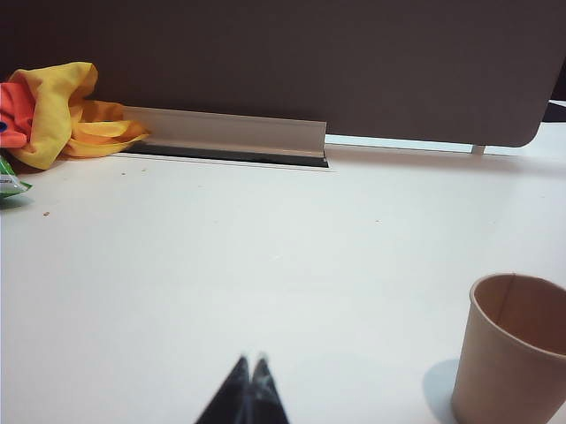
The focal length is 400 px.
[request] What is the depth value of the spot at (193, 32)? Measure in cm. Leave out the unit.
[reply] 68.9
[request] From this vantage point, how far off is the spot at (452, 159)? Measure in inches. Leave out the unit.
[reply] 30.3
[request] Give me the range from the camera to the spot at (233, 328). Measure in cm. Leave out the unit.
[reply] 33.0
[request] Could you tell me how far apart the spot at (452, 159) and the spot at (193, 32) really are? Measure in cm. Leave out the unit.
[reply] 52.4
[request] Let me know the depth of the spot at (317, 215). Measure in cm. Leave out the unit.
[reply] 52.3
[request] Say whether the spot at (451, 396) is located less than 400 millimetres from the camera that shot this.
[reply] Yes
